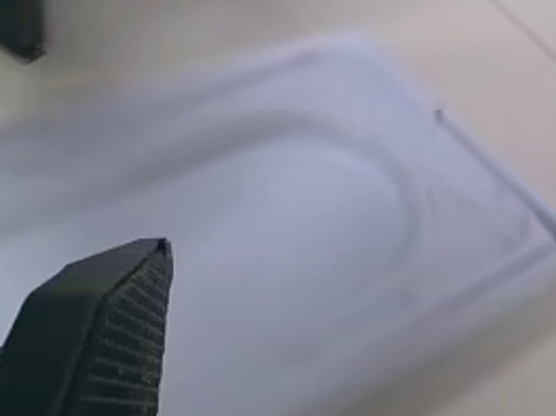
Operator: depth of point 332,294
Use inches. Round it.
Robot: around 8 inches
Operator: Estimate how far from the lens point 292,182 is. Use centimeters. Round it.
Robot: around 23 centimeters
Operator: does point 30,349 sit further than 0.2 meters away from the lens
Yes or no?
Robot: no
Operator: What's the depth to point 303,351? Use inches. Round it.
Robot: around 7 inches
